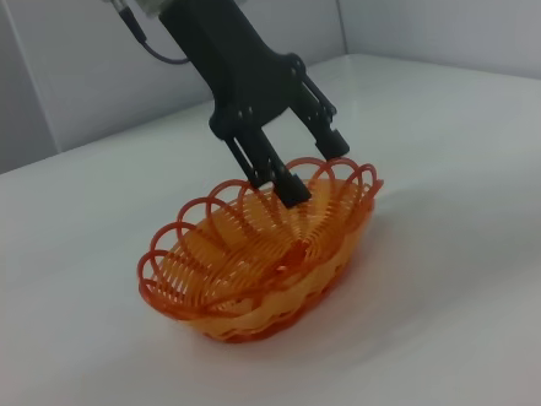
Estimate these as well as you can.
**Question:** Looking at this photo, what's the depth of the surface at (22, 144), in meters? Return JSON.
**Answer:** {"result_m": 1.155}

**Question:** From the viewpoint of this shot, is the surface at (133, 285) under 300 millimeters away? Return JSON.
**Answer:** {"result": false}

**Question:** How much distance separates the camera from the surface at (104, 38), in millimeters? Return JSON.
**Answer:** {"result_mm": 855}

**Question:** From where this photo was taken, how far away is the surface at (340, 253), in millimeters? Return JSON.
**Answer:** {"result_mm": 423}

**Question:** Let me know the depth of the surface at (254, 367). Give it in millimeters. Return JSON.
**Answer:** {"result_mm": 384}

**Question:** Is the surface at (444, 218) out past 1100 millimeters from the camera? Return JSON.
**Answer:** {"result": false}

